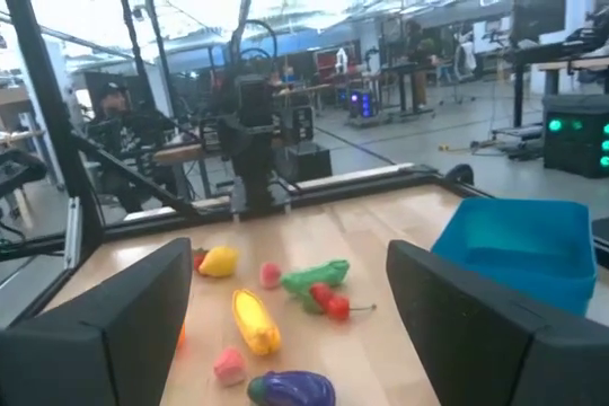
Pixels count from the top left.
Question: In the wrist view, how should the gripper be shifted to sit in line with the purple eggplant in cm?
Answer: right 1.9 / down 18.5

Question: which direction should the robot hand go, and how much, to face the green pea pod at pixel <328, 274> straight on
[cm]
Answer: right 7.8 / down 18.9

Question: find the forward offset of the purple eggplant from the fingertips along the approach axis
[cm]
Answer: 12.4

